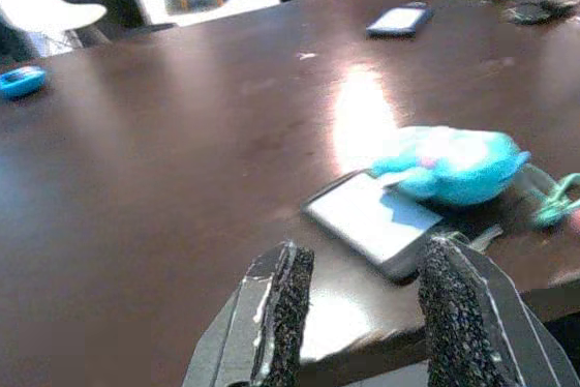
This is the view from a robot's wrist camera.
<question>How much length does the fuzzy teal plush toy have?</question>
<answer>93 millimetres.</answer>
<question>What is the depth value of the fuzzy teal plush toy?</question>
<answer>266 millimetres.</answer>
